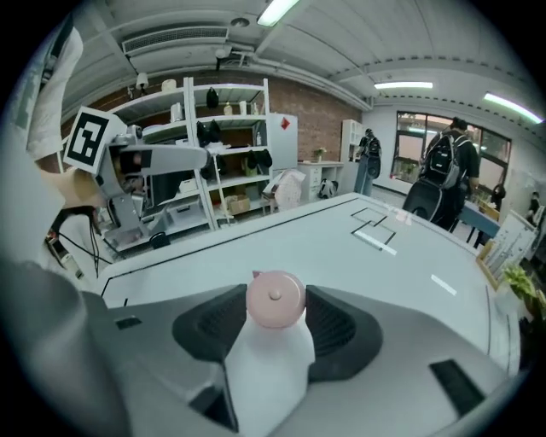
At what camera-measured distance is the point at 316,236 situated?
232mm

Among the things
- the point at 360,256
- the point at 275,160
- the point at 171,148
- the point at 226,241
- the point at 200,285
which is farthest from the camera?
the point at 275,160

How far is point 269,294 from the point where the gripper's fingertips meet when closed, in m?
0.01

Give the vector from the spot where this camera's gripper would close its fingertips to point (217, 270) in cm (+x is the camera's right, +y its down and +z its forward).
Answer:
(-7.9, 1.9, 7.0)

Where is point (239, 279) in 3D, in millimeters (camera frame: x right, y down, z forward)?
(-50, 78, 163)

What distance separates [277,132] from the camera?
169.6 cm

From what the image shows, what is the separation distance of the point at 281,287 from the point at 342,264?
0.393 ft

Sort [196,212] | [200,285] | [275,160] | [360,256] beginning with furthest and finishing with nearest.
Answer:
[275,160]
[196,212]
[360,256]
[200,285]

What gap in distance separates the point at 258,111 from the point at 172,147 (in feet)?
6.73

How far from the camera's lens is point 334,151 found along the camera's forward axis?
3.19m

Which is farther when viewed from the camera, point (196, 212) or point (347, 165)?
point (347, 165)

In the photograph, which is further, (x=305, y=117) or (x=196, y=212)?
(x=305, y=117)

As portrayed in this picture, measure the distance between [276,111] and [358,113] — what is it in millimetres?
3129

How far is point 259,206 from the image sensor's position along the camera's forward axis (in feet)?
6.74

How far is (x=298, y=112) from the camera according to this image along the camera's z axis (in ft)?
7.33

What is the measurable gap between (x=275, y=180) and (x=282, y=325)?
5.851 ft

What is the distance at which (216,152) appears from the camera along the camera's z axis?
1.40 meters

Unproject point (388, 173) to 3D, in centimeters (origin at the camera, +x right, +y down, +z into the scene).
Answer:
(364.6, -156.0, 322.6)

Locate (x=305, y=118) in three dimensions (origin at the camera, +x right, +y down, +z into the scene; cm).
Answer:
(66.9, -230.8, 237.0)

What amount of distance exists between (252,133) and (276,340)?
259.2 cm

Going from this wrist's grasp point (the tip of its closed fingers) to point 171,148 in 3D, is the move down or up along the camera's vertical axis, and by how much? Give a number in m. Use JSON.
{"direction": "up", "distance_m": 0.132}

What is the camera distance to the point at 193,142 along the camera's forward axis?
3.998 feet

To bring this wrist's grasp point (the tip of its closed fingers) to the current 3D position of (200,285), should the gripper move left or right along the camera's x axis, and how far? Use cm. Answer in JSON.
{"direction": "left", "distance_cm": 9.6}

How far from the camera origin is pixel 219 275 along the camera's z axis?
169mm

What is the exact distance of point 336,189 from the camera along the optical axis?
2.71m

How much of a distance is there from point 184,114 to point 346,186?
3.79m

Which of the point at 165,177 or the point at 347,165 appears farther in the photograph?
the point at 347,165
